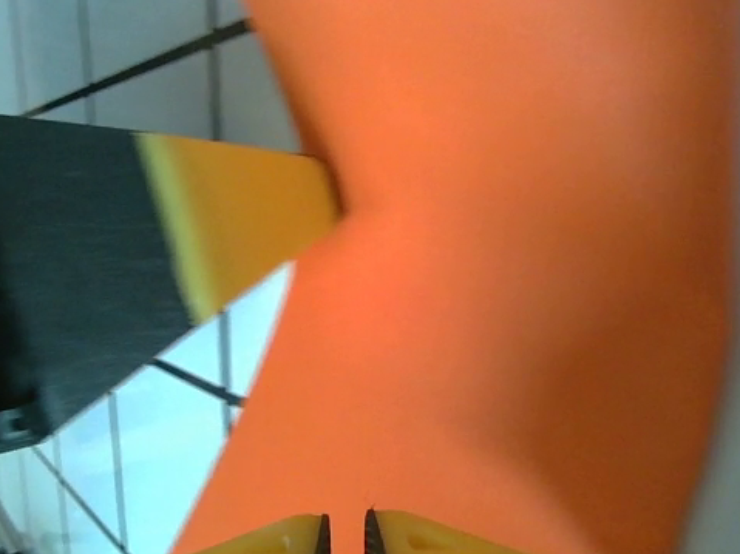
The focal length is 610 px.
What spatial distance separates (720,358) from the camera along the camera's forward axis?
80 mm

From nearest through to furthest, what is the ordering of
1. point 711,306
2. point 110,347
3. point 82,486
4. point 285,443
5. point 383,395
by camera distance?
point 711,306
point 110,347
point 383,395
point 285,443
point 82,486

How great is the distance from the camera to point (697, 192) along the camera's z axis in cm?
8.1

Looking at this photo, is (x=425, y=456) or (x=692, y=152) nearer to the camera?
(x=692, y=152)

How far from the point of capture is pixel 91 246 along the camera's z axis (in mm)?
105

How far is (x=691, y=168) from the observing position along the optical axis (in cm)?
8.2

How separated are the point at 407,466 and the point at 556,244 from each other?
0.185 ft

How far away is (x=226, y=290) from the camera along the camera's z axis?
0.110m

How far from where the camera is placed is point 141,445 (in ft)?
0.768

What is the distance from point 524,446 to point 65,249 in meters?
0.086

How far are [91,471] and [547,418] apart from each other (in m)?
0.261

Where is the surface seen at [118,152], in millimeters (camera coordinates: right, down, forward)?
(-43, -21, 103)

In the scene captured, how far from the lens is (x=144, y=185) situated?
10.4 cm

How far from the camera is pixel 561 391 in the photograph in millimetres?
97

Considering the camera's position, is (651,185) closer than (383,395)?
Yes

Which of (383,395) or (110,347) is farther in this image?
(383,395)

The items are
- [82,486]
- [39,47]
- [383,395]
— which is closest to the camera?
[383,395]

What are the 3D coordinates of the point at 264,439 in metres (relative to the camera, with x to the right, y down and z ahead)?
(-0.029, 0.045, 0.164)

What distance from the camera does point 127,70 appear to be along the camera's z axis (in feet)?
0.682

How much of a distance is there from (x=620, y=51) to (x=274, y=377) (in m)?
0.108

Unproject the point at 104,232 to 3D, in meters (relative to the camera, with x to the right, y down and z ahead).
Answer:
(-0.046, -0.008, 0.105)

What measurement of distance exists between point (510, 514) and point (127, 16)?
194mm
